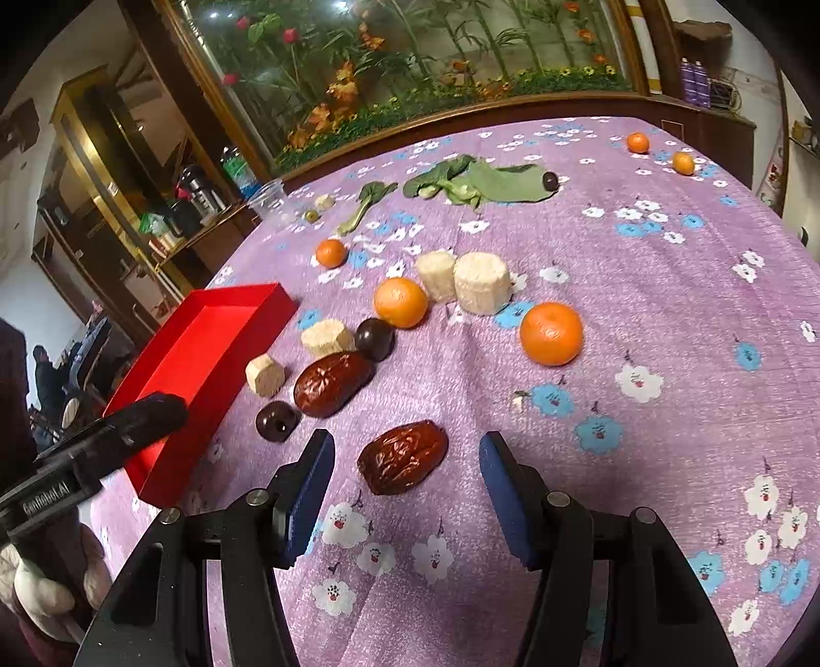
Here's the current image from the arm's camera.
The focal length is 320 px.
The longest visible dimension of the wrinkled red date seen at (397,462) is 1.7 inches.
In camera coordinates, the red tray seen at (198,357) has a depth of 12.4 inches.
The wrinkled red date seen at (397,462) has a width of 1.1 inches.
